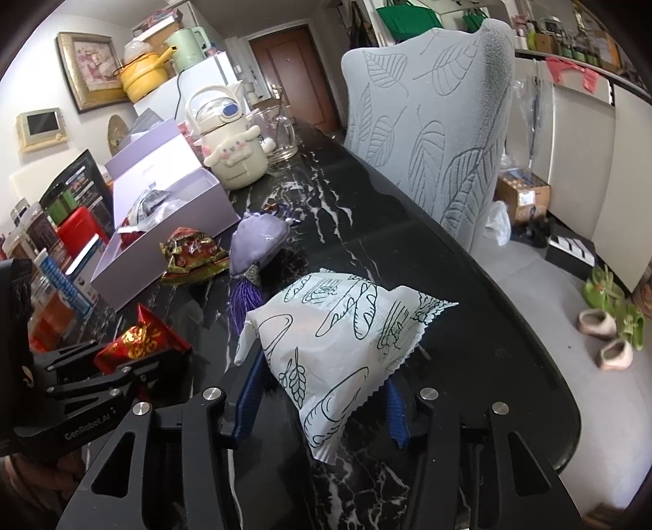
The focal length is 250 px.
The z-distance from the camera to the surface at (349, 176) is 30.7 centimetres.
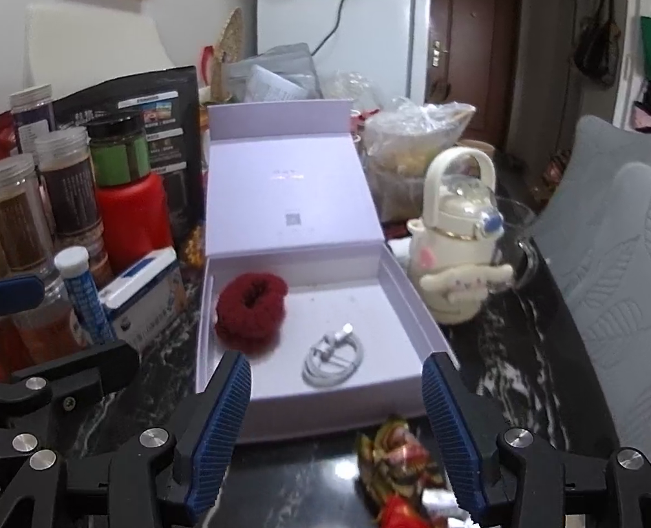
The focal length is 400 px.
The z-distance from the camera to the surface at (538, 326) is 44.3 centimetres.
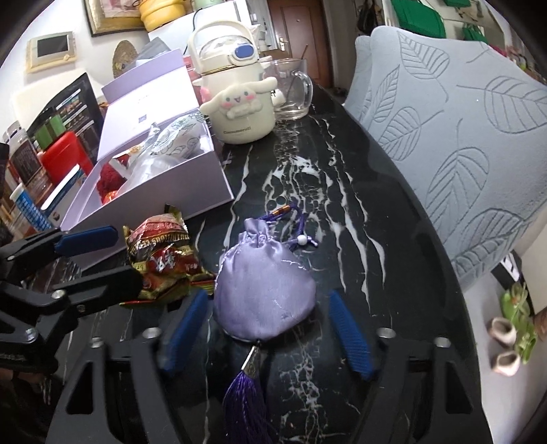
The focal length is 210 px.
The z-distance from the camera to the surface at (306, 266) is 14.7 centimetres.
